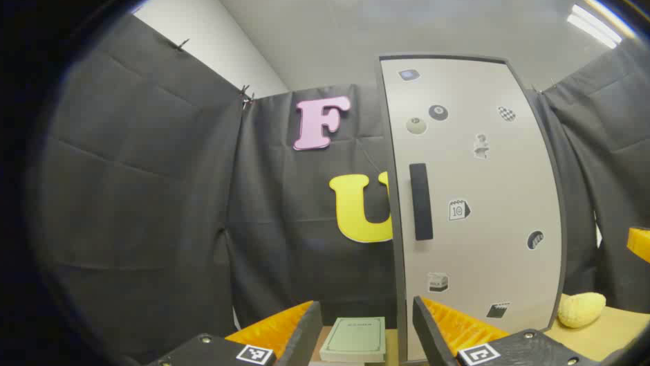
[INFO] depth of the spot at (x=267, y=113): 1249 mm.
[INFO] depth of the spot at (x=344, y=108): 1144 mm.
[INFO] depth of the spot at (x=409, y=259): 366 mm.
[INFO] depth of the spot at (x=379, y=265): 840 mm.
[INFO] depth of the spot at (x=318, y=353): 490 mm.
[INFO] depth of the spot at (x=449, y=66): 448 mm.
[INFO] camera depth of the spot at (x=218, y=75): 1078 mm.
